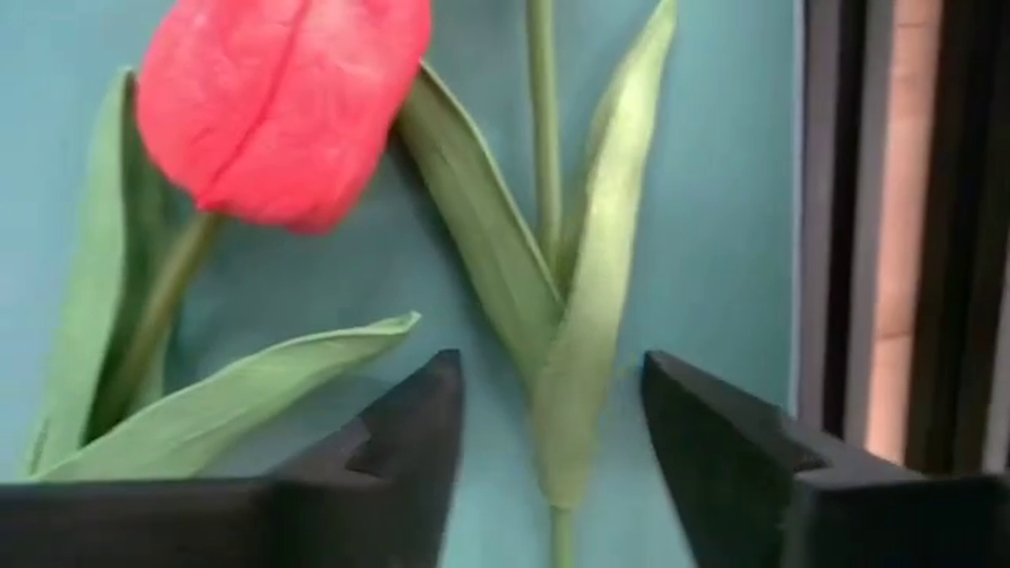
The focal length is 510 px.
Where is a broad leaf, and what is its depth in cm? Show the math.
Position in the image: (502, 261)
Endpoints: (453, 239), (517, 208)
Size in pixels = √((517 - 453)² + (239 - 208)²) = 71 px
Physical size ≈ 1.4 cm
Distance = focal length · physical size / size in pixels = 510 · 1.4 / 71 = 10.1 cm
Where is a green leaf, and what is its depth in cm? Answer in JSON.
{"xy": [163, 444], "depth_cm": 8.4}
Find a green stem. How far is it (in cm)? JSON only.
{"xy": [562, 526], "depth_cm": 12.0}
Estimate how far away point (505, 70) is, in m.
0.100
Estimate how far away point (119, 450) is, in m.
0.082
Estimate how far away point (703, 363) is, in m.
0.121
